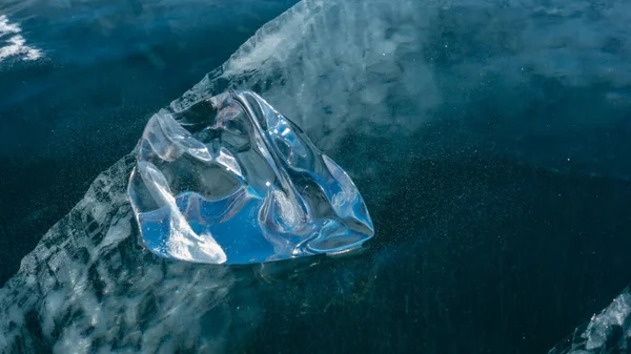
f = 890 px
(1) How far apart are the spot at pixel (598, 251) and the ice shard @ (241, 186) in real space, point to point, in centimetres? Just the number.
Solution: 44.6
(2) For this image, determine the depth of the ice shard @ (241, 186). Report lengths in centimetres. Just the number.
Solution: 111.4
(3) Let me know the depth of the spot at pixel (27, 202). Report lengths in centimetres. Just the number.
Solution: 114.5
(4) Tell me the distance between the camera and the spot at pixel (302, 81). Report lengths in centimetres. Just the number.
Solution: 134.0
(5) In the actual world, the spot at pixel (302, 81) is how far from the spot at pixel (369, 226), in centimetres? Just the number.
Solution: 32.3
